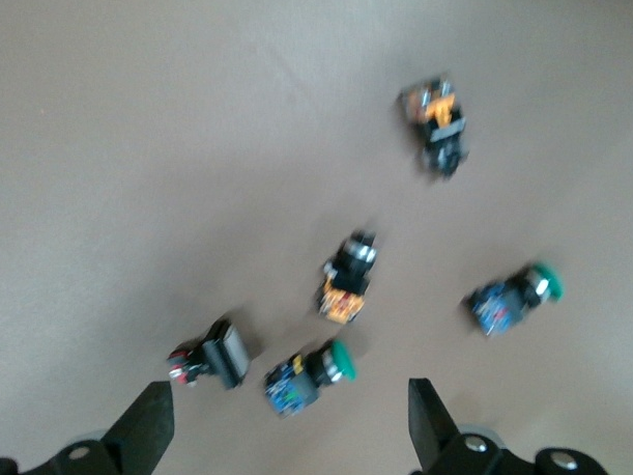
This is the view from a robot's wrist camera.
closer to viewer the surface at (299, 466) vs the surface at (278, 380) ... The surface at (278, 380).
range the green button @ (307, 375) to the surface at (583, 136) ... 324 mm.
